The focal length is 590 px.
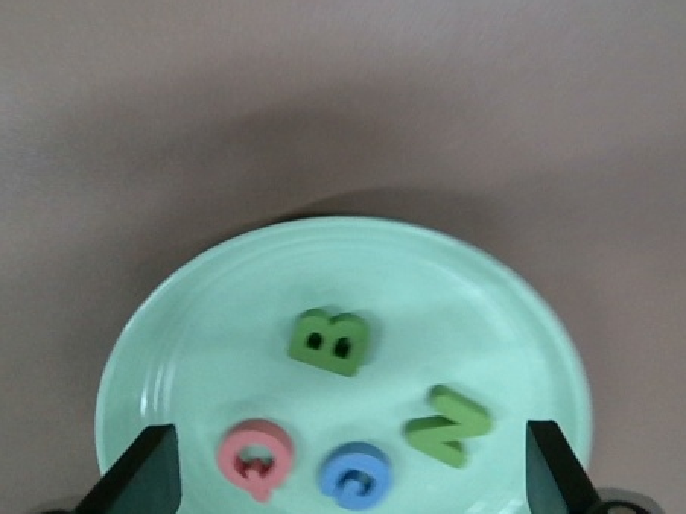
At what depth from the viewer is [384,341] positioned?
0.826 feet

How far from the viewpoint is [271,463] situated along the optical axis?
274 millimetres

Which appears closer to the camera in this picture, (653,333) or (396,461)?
(653,333)

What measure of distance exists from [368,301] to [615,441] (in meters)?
0.136

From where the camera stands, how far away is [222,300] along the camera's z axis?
24.6 cm

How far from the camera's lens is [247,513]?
11.13 inches

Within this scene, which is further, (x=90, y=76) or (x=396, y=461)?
(x=396, y=461)

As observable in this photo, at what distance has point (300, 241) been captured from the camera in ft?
0.752

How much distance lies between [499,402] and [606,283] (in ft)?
0.227

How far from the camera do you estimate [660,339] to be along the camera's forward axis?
9.83 inches

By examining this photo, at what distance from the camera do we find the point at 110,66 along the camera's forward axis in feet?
0.726

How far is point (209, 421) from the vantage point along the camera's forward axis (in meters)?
0.268

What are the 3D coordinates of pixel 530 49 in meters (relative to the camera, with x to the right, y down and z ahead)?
(0.070, -0.078, 0.211)

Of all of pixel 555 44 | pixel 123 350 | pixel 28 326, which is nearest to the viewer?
pixel 555 44

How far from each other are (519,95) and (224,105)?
11.3cm

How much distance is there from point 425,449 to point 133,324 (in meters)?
0.134

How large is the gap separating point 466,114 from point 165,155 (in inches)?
4.63

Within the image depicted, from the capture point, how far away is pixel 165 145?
0.231 metres

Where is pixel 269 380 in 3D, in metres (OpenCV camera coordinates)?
(-0.031, 0.053, 0.260)

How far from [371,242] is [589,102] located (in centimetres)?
10.0

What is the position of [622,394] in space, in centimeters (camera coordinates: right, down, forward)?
(12.6, 6.2, 26.0)

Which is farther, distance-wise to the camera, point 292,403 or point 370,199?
point 292,403

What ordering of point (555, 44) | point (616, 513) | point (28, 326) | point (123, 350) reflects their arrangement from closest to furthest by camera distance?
point (616, 513)
point (555, 44)
point (123, 350)
point (28, 326)
